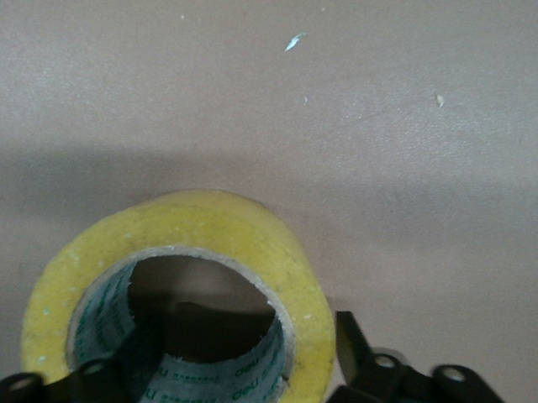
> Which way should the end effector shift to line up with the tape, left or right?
left
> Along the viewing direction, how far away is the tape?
11.1 cm
